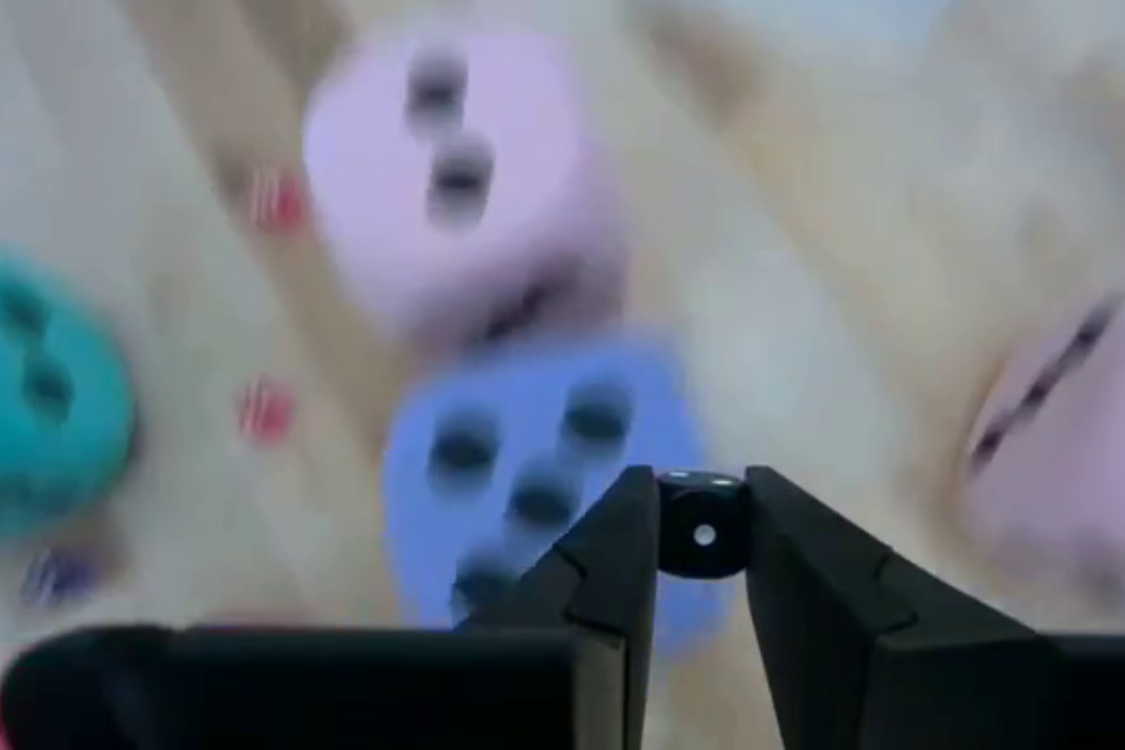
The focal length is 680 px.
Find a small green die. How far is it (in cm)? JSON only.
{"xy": [48, 382], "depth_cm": 21.6}
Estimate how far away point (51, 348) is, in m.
0.22
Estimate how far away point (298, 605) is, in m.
0.24
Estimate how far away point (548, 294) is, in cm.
19.5
